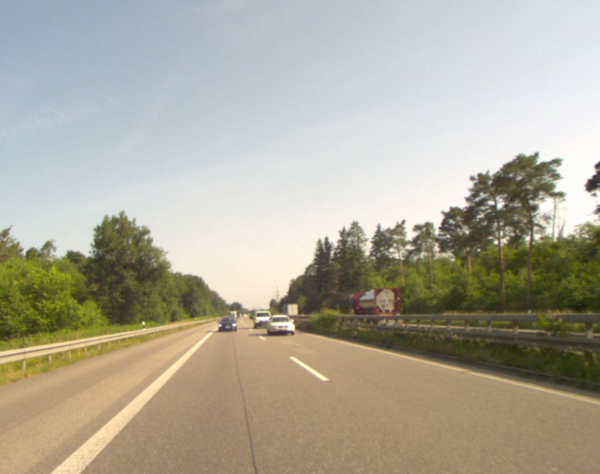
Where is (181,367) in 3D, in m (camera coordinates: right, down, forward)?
(-3.94, 4.22, 14.40)

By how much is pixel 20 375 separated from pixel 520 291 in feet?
194

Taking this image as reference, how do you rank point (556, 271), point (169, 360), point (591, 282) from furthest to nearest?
point (556, 271)
point (591, 282)
point (169, 360)

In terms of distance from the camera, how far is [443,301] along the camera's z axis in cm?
7453

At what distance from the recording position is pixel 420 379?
11.2m

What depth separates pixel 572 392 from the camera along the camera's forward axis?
9.65 m

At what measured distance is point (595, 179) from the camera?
195 ft

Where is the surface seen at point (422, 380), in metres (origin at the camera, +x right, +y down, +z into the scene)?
(2.76, 3.39, 11.12)

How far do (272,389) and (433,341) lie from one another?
9.62 meters

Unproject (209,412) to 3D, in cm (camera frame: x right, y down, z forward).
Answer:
(-157, 300, 752)

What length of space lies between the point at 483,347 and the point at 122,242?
57.4 metres

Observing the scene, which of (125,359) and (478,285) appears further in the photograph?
(478,285)

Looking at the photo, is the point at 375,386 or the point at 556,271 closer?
the point at 375,386

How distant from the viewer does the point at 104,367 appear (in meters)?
14.6

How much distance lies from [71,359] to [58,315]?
14189 mm

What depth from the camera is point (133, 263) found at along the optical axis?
68.5 m

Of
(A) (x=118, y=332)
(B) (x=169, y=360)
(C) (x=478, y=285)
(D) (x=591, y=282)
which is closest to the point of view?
(B) (x=169, y=360)

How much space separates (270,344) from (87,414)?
16684 millimetres

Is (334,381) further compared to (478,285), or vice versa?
(478,285)

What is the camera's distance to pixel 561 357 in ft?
38.0

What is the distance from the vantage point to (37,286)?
2600 cm

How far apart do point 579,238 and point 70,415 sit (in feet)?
263

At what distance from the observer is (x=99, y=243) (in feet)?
215
